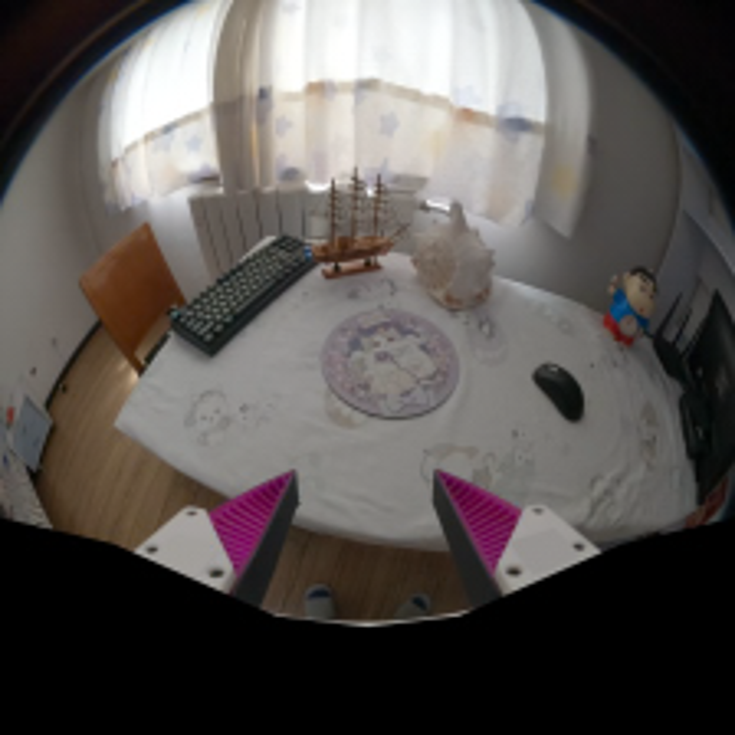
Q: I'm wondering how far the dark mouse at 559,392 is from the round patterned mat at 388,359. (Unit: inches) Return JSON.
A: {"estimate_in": 12}
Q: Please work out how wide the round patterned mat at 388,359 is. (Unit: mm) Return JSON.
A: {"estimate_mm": 219}
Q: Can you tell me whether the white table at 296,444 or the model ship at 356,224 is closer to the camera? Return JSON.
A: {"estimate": "white table"}
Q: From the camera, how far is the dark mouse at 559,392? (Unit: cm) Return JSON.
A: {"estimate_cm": 41}
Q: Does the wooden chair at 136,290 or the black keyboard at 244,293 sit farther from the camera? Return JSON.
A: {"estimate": "wooden chair"}
